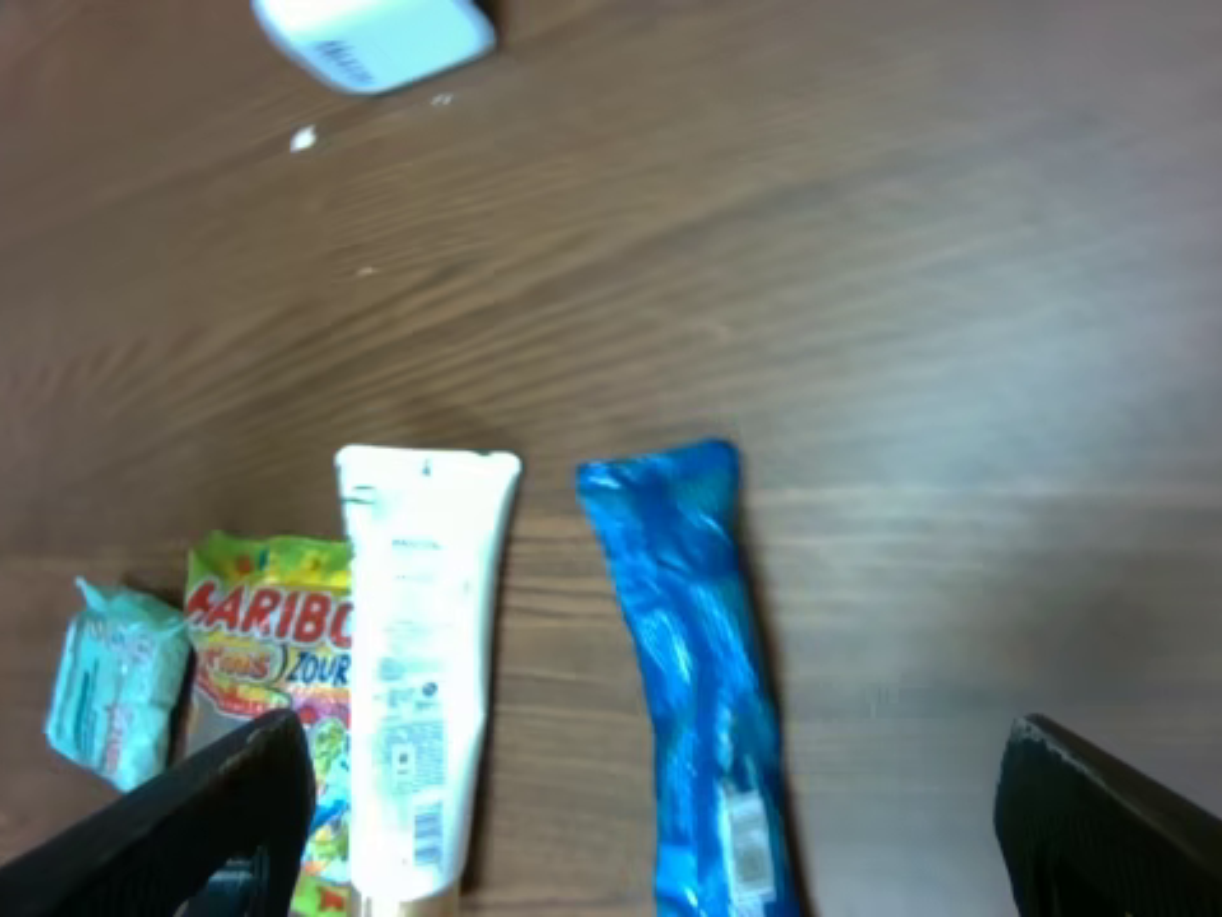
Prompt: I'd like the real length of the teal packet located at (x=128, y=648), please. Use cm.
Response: 10.1 centimeters

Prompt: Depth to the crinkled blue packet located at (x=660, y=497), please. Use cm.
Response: 31.4 centimeters

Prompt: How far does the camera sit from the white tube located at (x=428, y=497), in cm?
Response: 35.8 centimeters

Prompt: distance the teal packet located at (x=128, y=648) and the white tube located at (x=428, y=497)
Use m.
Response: 0.215 meters

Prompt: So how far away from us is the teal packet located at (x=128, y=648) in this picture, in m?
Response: 0.436 meters

